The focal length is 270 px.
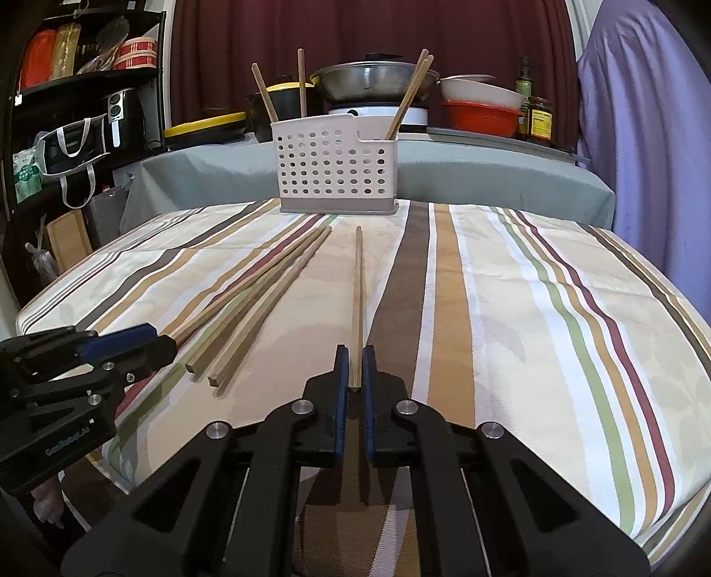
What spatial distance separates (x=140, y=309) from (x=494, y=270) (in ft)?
1.079

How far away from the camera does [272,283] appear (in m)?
0.220

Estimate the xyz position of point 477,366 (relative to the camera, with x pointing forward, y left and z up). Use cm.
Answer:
(13.7, -6.8, -4.5)

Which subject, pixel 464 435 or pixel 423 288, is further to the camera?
pixel 423 288

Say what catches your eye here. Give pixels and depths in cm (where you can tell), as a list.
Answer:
- grey-covered counter (489, 169): 44.0 cm
- white perforated utensil holder (335, 164): 35.5 cm
- dark shelf (66, 111)

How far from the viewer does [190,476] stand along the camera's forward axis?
1.74 inches

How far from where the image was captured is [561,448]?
0.083 m

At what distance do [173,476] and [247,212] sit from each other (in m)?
0.456

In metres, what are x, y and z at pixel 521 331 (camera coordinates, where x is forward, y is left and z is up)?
(0.157, -0.111, -0.030)

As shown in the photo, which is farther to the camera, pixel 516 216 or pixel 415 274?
pixel 516 216

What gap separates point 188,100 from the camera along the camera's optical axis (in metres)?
0.887

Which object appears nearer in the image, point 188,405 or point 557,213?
point 188,405

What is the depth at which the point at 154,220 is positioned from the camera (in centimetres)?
49.5

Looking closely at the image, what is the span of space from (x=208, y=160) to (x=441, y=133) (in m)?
0.576

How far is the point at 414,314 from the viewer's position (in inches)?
7.10

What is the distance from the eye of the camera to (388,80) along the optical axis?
18.02 inches

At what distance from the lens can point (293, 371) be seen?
142 mm

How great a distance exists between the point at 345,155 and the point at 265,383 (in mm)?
315
